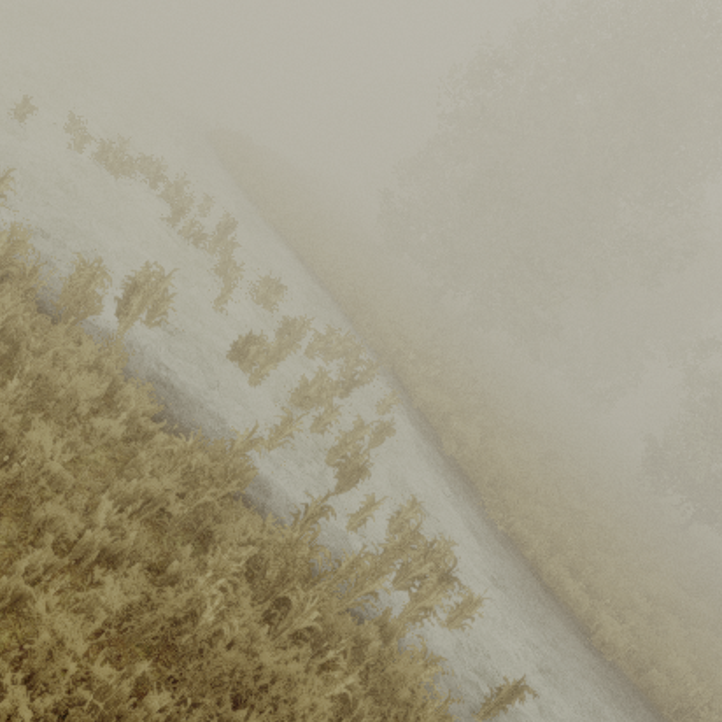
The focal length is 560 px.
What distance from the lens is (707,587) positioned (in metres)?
21.0

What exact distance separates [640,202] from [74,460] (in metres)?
26.3

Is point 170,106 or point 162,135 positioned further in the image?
point 170,106

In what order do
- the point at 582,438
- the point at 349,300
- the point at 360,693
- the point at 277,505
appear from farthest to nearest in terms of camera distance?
1. the point at 582,438
2. the point at 349,300
3. the point at 277,505
4. the point at 360,693

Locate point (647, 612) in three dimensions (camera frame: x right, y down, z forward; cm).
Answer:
(646, 569, 1366)

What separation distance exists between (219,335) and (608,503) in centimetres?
1685

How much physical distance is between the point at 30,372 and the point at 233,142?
944 inches

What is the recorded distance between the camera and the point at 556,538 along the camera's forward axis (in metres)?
13.9

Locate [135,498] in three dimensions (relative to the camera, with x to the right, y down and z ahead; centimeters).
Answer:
(-208, 125, 504)

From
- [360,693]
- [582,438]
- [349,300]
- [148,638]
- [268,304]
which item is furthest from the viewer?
[582,438]

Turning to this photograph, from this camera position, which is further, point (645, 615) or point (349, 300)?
point (349, 300)

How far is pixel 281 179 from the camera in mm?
28355

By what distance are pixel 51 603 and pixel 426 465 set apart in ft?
31.2

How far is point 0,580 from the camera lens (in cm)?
359

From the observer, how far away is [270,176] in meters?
26.5

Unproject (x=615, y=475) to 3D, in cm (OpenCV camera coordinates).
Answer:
(1287, 577, 3019)

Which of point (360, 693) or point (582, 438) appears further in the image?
point (582, 438)

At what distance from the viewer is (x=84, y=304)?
252 inches

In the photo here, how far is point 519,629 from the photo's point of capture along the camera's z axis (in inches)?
374

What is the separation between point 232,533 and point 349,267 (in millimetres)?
17352

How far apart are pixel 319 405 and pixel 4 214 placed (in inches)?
236
